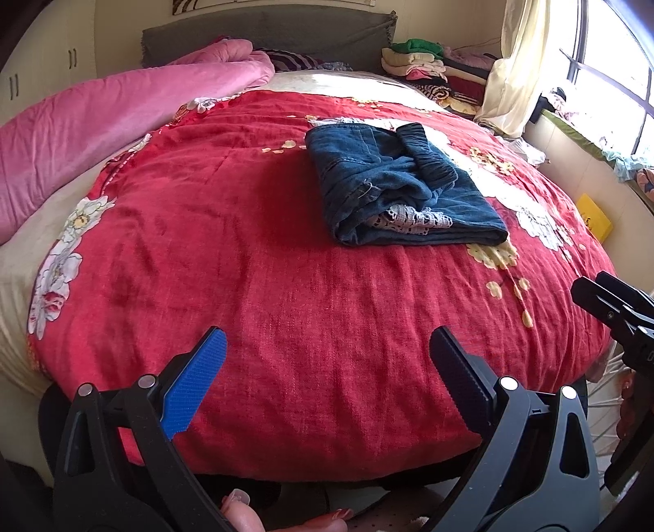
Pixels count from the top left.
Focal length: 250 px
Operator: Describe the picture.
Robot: Black gripper jaws are in front of a bed with a red floral cover, with folded denim on top, a long pink pillow on the left, and a stack of folded clothes near a window.
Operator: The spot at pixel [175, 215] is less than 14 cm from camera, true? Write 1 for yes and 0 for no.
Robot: 0
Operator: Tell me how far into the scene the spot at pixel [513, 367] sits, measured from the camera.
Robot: Depth: 15 cm.
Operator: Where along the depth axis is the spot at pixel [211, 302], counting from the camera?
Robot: Roughly 16 cm.
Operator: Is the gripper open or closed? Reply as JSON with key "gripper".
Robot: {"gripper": "open"}
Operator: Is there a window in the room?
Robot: Yes, on the right.
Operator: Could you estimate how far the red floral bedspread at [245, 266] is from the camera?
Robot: Around 18 cm.
